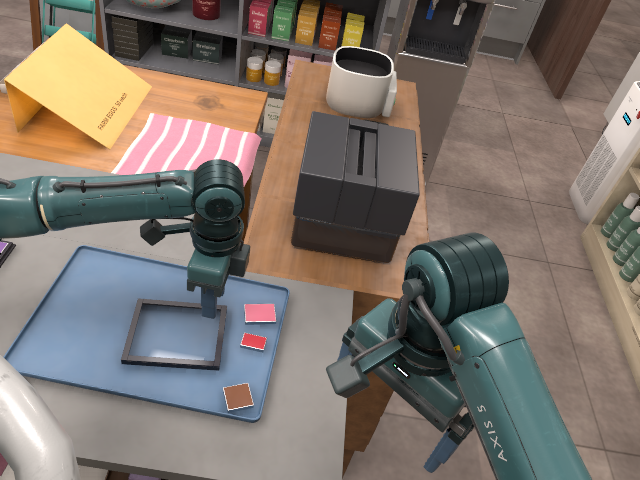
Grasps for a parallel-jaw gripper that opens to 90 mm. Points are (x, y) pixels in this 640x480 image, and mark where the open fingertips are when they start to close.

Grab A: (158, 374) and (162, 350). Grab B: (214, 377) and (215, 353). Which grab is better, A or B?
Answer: A

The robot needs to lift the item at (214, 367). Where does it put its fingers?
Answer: [[123, 330], [152, 332]]

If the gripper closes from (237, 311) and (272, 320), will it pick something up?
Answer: No

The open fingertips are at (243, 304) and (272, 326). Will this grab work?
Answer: No

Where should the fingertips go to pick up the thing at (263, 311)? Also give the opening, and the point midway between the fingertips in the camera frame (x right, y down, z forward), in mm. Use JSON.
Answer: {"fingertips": [[259, 302], [261, 329]], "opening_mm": 58, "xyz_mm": [-101, 127, 922]}

